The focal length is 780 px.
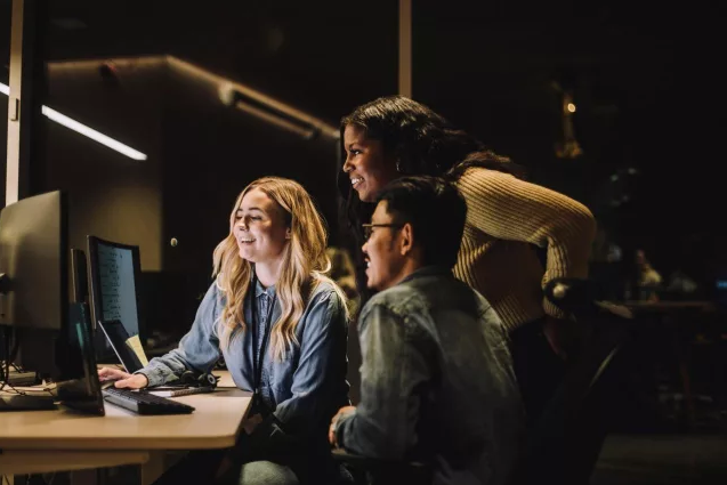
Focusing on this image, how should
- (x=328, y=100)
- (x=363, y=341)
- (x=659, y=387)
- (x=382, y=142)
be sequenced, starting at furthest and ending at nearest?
1. (x=659, y=387)
2. (x=328, y=100)
3. (x=382, y=142)
4. (x=363, y=341)

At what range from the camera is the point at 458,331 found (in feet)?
4.78

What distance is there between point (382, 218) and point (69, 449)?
806mm

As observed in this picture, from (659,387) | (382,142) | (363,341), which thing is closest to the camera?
(363,341)

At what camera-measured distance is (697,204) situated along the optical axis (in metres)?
4.61

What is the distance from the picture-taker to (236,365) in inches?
95.3

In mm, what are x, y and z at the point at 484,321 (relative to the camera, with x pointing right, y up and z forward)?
(236, -153, 1527)

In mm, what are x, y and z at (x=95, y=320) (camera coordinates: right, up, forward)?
(-793, -229, 2314)

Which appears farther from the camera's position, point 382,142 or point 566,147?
point 566,147

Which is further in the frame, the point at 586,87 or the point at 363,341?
the point at 586,87

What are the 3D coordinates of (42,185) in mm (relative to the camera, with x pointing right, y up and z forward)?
(-1611, 287, 3932)

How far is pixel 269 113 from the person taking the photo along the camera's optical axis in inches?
156

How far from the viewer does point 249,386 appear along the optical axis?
2.41m

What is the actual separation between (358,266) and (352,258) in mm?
726

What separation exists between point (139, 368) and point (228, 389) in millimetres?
282

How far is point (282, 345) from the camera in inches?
91.3

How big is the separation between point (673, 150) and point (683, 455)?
5.74 feet

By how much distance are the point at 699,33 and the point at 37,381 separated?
3719 millimetres

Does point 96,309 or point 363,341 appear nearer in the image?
point 363,341

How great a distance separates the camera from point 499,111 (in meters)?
4.36

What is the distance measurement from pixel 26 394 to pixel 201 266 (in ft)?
5.74

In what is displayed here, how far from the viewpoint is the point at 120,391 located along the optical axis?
2.11 m

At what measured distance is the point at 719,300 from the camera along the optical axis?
14.8 feet
